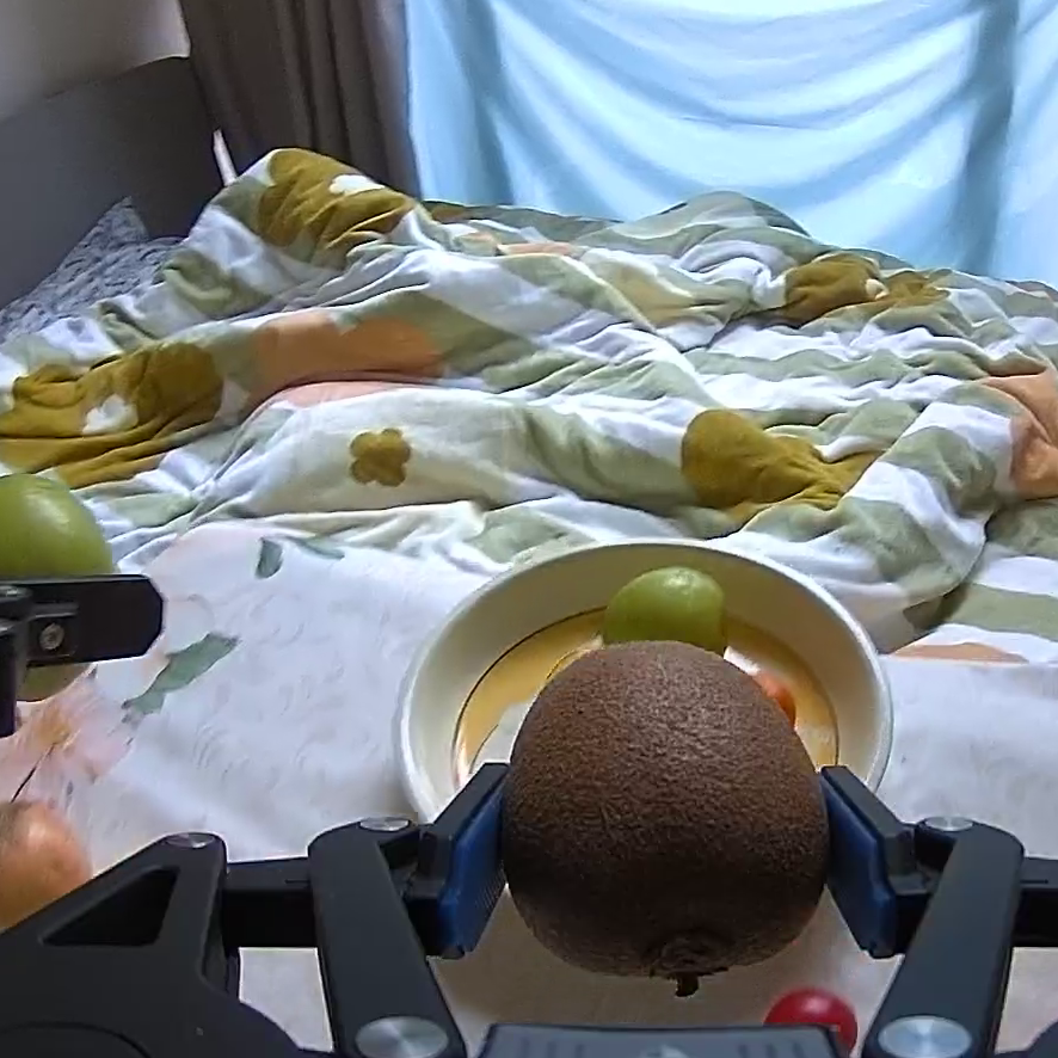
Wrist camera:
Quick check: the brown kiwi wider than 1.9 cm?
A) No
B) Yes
B
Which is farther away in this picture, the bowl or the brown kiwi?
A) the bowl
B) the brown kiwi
A
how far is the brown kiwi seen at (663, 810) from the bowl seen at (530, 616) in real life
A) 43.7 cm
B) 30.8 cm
B
